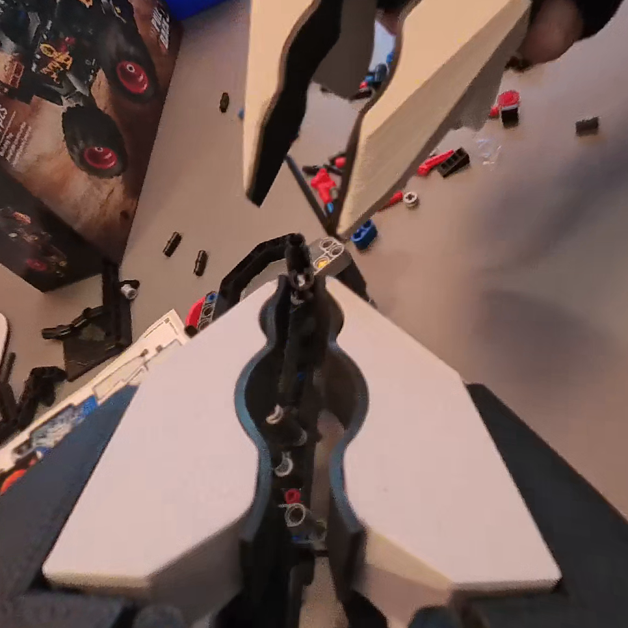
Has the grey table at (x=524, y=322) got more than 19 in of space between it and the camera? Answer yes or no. No.
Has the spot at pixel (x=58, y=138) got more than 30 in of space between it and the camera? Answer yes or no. No.
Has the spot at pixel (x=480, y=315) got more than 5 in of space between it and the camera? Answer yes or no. Yes.
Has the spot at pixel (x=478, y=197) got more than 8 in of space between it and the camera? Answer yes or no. Yes.
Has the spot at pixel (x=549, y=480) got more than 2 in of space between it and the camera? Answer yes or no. Yes.
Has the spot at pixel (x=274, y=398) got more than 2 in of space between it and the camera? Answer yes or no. Yes.
